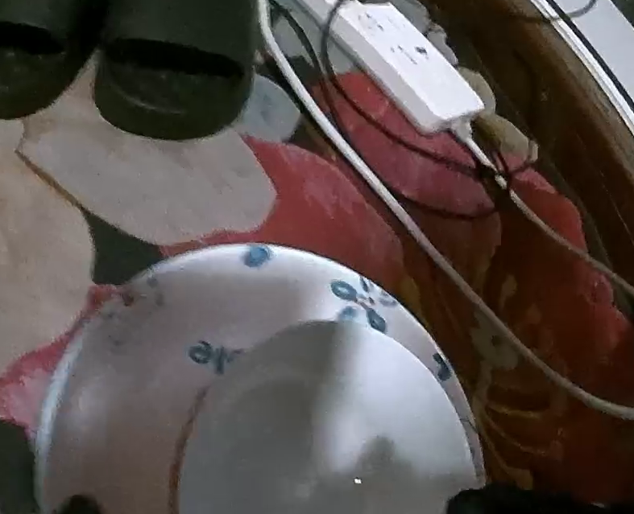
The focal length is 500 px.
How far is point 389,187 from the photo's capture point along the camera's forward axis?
13.37 inches

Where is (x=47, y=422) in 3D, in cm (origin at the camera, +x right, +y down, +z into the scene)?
(-8.3, 4.8, 13.0)

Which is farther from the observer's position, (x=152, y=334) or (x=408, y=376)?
(x=152, y=334)

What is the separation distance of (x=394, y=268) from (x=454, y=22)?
391 millimetres

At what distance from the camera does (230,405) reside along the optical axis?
0.125 m

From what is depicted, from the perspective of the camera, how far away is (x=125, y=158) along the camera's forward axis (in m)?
0.258

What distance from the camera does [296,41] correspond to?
1.233 feet

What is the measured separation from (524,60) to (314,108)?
310mm

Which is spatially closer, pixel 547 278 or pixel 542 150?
pixel 547 278

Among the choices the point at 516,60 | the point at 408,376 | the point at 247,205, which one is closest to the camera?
the point at 408,376

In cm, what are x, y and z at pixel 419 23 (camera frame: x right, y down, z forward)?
(11.1, -25.9, 49.1)

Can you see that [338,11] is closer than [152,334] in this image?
No

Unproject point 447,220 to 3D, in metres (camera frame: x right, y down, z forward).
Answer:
(0.095, -0.029, 0.355)

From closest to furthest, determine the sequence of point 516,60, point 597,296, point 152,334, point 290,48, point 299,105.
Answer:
point 152,334
point 299,105
point 290,48
point 597,296
point 516,60

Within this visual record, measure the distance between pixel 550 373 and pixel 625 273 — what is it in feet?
0.900

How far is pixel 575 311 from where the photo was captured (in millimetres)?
396

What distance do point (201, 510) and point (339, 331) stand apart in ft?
0.227

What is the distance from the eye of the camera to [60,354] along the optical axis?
0.644ft

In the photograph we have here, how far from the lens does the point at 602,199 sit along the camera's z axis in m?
0.460

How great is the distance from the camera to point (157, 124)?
26.1cm

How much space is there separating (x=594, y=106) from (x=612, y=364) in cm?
26.2

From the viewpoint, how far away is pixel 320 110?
0.321 meters

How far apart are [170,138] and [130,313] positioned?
0.138 meters
